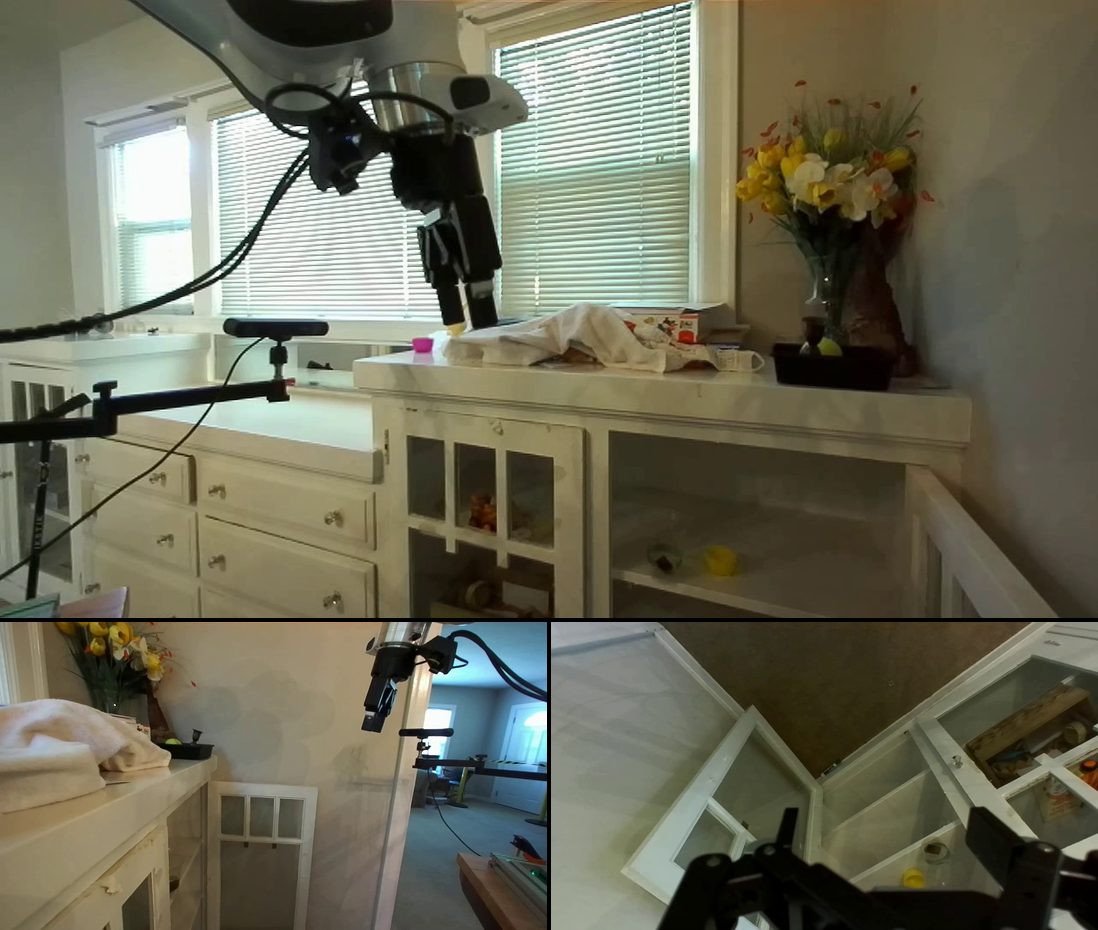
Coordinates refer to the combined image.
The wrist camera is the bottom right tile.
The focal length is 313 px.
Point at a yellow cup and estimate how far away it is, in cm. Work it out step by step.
Position in the image: (913, 878)
Edges: (902, 877), (924, 879)
Apparent span = √((924 − 902)² + (879 − 877)²) = 22 px
Physical span ≈ 5.8 cm
Depth = focal length × physical span / apparent span = 313 × 5.8 / 22 = 82.5 cm
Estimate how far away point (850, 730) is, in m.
1.386
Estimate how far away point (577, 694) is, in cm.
68.6
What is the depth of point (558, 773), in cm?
54.5
